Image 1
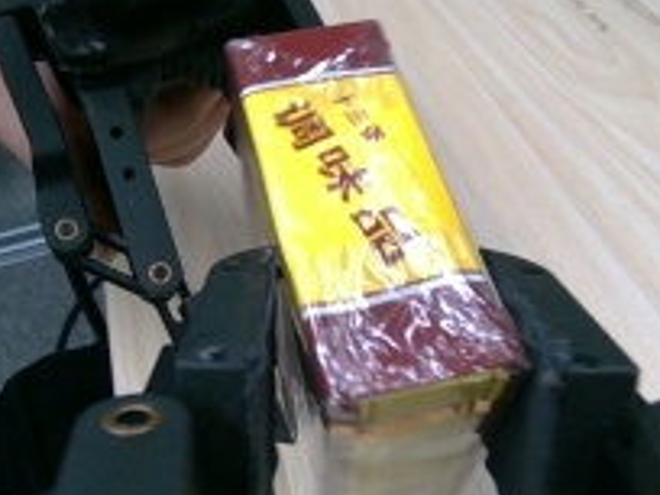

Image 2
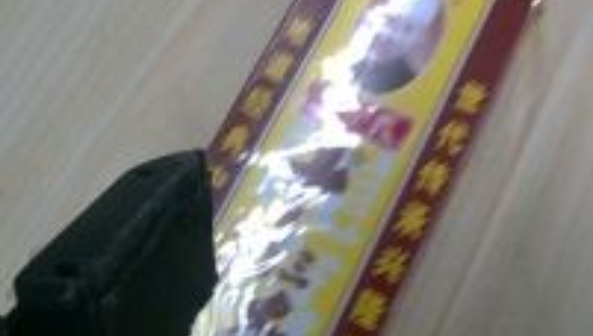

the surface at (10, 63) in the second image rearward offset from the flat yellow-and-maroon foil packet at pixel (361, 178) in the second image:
0.071 m.
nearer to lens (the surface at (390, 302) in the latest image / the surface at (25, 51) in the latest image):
The surface at (390, 302) in the latest image.
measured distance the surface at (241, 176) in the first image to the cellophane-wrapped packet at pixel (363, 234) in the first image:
0.235 m.
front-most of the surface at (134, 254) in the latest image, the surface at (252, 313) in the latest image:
The surface at (134, 254) in the latest image.
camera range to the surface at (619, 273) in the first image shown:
0.259 m.
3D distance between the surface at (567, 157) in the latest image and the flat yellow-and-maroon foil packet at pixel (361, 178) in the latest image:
0.058 m.
